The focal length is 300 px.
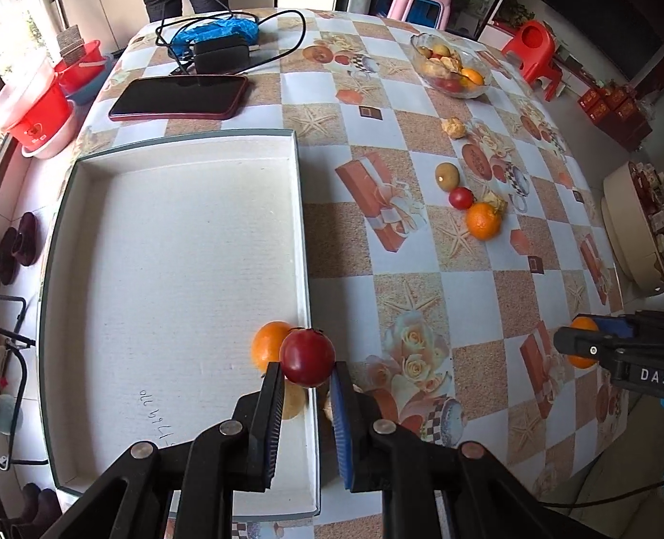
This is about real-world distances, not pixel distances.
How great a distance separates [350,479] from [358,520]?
0.177 meters

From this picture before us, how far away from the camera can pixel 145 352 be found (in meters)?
0.177

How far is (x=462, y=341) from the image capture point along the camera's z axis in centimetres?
22.7

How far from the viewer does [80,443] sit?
13.8 cm

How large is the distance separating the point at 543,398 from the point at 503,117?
1.264 ft

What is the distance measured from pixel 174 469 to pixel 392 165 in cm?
28.3

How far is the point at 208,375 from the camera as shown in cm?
18.2

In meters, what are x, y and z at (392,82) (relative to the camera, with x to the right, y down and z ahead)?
(0.083, -0.243, 0.320)

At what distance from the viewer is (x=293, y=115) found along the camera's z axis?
0.899 feet

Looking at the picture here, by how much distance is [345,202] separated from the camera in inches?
9.74

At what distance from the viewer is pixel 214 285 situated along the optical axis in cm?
20.3

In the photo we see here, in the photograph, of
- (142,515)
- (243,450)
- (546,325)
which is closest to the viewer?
(142,515)

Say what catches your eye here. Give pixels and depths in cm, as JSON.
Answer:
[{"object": "phone", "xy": [179, 99], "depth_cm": 25.3}, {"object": "orange", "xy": [268, 346], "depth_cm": 17.0}, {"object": "shallow white box", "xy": [169, 283], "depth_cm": 19.6}, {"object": "small red apple", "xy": [307, 357], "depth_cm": 10.5}]

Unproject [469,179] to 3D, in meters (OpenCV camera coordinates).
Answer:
(0.151, -0.101, 0.286)

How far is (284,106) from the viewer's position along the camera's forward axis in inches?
10.87

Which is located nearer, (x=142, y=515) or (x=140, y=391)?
(x=142, y=515)

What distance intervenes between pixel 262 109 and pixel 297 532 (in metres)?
0.391

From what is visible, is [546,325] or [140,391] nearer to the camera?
[140,391]
